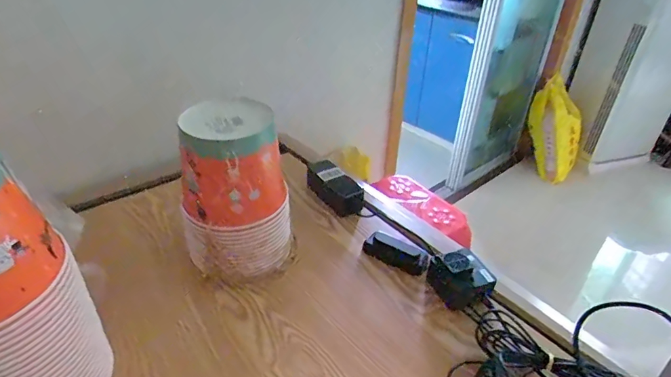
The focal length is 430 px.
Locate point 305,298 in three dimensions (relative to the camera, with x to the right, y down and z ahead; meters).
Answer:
(-0.045, 0.164, 0.645)

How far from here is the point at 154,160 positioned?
2.913 feet

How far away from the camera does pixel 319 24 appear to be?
4.638 ft

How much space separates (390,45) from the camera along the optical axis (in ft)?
4.47

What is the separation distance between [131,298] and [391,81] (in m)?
1.10

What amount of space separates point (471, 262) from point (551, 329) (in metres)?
0.15

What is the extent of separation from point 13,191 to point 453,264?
1.783 feet

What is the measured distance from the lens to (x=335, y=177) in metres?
0.83

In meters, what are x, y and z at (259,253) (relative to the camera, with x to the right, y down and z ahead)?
(-0.115, 0.099, 0.659)

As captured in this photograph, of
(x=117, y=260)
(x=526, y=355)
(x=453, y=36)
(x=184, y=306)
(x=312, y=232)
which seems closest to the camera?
(x=526, y=355)

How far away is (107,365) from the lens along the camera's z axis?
0.53 metres

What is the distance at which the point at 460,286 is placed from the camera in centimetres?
63.6

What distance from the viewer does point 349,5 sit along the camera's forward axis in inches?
50.94

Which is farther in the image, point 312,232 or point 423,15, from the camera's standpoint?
point 423,15

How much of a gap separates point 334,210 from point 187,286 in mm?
298

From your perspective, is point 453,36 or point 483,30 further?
point 453,36

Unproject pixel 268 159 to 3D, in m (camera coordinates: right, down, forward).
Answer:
(-0.094, -0.041, 0.609)

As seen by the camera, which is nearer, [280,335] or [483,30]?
[280,335]

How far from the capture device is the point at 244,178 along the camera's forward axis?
1.925 ft

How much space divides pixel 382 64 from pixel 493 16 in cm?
114.9

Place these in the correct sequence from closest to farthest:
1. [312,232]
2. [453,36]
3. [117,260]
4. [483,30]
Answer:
[117,260] → [312,232] → [483,30] → [453,36]

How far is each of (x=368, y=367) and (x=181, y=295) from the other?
28.9 centimetres

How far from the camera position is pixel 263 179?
0.61 m
